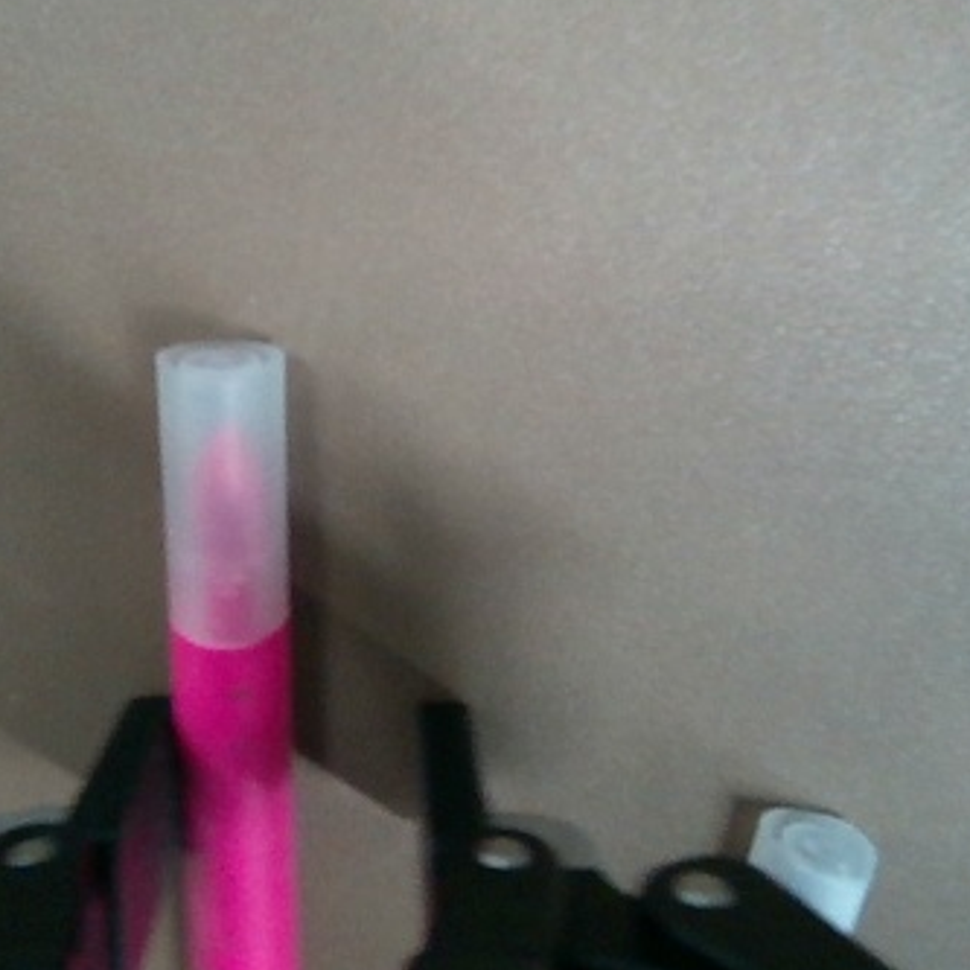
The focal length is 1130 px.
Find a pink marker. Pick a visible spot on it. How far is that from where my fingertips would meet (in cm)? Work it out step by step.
Where the fingertips would meet: pixel (292, 812), depth ≈ 16.4 cm
Pink marker: pixel (222, 388), depth ≈ 13.3 cm
Ahead = object depth − fingertip depth = 13.3 − 16.4 = -3.1 cm
Right of the fingertips ≈ -0.6 cm
Down from the fingertips ≈ -6.2 cm
Distance = √(ahead² + right² + down²) = √((-3.1)² + (-0.6)² + (-6.2)²) = 7.0 cm
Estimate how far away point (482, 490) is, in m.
0.14
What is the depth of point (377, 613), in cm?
15.0
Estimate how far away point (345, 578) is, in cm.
14.9
